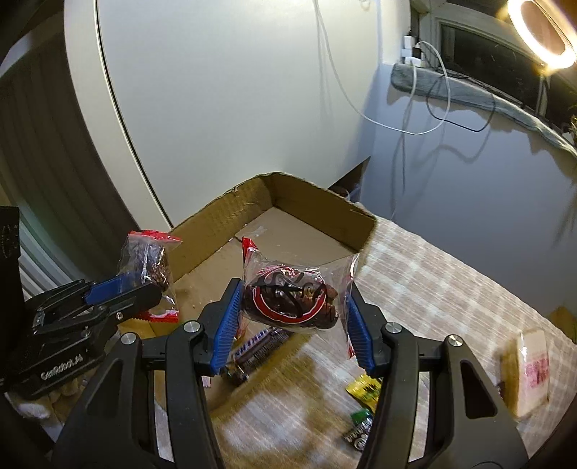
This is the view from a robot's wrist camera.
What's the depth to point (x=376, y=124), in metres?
Roughly 0.607 metres.
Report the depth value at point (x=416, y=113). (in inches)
The camera is 19.1 inches from point (x=416, y=113).
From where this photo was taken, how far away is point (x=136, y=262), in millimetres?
Roughly 142 millimetres from the viewpoint.
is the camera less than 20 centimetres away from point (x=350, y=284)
Yes
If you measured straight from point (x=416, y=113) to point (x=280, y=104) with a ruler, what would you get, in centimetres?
41.6 centimetres
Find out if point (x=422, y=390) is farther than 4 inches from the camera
Yes
